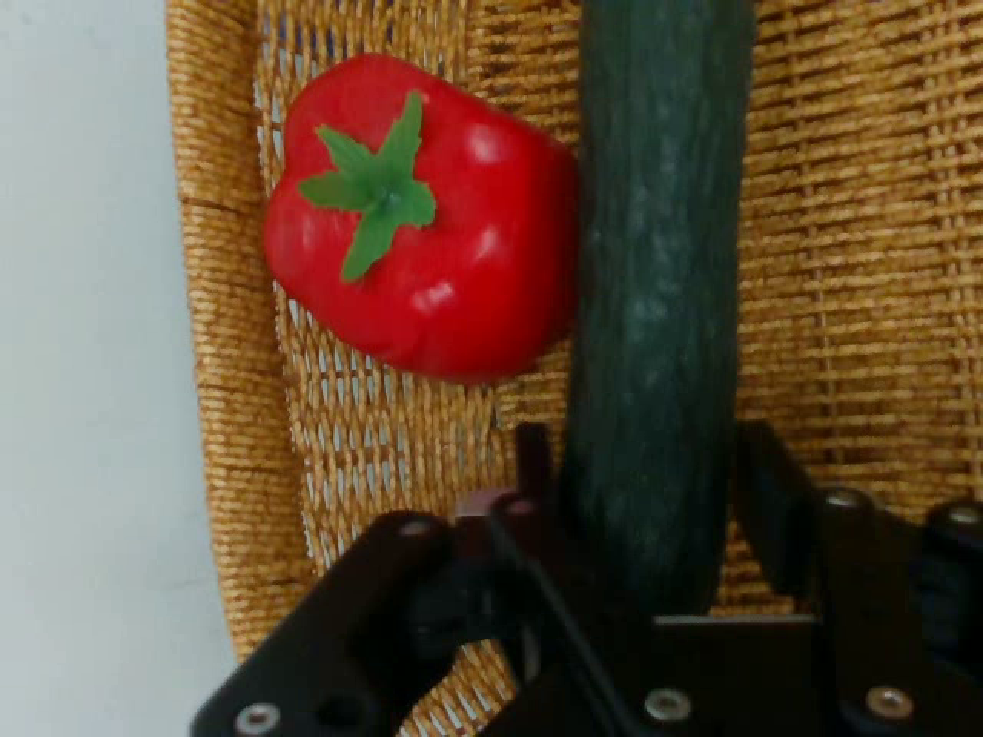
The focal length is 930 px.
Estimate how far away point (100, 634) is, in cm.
35.2
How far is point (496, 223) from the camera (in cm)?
19.9
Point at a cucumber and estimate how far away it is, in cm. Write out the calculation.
Pixel: (659, 290)
Edges: (580, 303), (736, 309)
Size in pixels = √((736 − 580)² + (309 − 303)²) = 156 px
Real size ≈ 2.9 cm
Depth = focal length × real size / size in pixels = 930 × 2.9 / 156 = 17.3 cm
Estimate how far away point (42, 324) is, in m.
0.36
